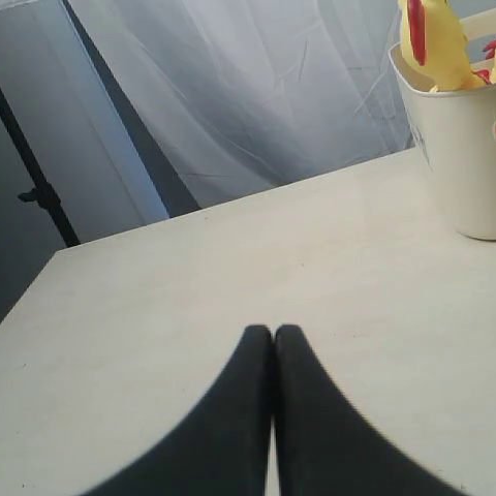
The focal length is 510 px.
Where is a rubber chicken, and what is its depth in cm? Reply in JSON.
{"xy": [434, 41], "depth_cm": 31.6}
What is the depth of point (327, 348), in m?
0.404
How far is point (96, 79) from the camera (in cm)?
96.1
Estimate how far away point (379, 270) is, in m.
0.470
